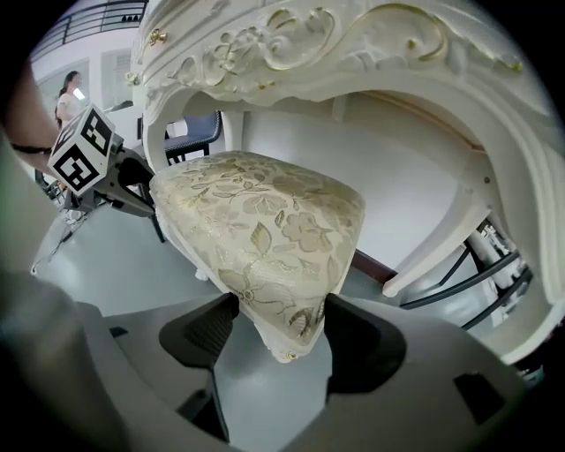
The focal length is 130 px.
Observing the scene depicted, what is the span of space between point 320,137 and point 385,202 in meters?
0.331

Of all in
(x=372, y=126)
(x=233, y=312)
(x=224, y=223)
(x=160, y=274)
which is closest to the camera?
(x=233, y=312)

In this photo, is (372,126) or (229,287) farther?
(372,126)

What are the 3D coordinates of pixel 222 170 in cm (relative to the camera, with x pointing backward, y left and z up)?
(-17.8, 8.6, 8.4)

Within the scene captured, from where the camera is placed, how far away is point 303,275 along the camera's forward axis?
101 millimetres

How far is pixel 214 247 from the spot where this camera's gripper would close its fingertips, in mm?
63

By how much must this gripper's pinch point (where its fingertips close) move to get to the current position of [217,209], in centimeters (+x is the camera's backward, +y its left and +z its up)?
(-2.1, 5.8, 7.1)

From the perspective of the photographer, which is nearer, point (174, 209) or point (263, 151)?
point (174, 209)

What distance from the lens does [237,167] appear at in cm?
19.1

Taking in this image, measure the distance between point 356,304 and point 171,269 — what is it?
0.607 meters

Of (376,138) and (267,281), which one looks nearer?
(267,281)

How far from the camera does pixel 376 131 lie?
12.51 inches

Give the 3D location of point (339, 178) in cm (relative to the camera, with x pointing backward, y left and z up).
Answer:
(-44.5, -21.2, 17.8)

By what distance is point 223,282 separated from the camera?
106 millimetres

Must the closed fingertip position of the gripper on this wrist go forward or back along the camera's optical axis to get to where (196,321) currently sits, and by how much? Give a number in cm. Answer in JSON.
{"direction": "back", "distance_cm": 4.8}

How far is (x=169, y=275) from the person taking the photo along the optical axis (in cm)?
40.6

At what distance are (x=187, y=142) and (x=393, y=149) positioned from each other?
31.24 inches

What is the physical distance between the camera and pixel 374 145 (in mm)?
340

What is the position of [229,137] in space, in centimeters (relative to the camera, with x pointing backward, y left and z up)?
(-48.8, 22.4, 39.1)

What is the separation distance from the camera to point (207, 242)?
11.4cm

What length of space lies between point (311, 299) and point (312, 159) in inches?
19.38

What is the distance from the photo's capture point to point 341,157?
41.2 cm

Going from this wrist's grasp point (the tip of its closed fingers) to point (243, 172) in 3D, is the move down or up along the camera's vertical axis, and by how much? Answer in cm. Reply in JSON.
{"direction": "up", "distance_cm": 13.2}

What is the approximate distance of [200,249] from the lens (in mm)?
114

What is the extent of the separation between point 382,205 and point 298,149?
0.379 m

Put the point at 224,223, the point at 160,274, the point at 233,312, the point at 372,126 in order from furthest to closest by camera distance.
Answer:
the point at 160,274 > the point at 372,126 > the point at 224,223 > the point at 233,312

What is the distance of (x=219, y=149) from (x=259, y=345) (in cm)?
83.0
